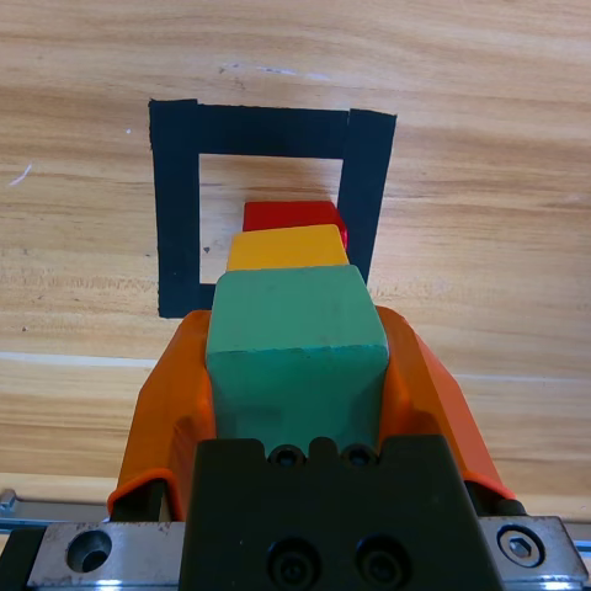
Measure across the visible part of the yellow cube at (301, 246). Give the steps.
Actual span ≈ 3.6 cm
Endpoints: (230, 251), (341, 244)
Apparent span = √((341 − 230)² + (251 − 244)²) = 111 px
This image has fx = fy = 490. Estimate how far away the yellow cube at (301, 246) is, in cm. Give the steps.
Depth = focal length × actual span ÷ apparent span = 490 × 3.6 ÷ 111 = 15.9 cm
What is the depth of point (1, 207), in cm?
22.0
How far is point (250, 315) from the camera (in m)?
0.119
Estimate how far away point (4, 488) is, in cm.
30.6
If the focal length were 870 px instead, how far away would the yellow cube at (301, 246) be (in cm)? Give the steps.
Depth = focal length × actual span ÷ apparent span = 870 × 3.6 ÷ 111 = 28.2 cm
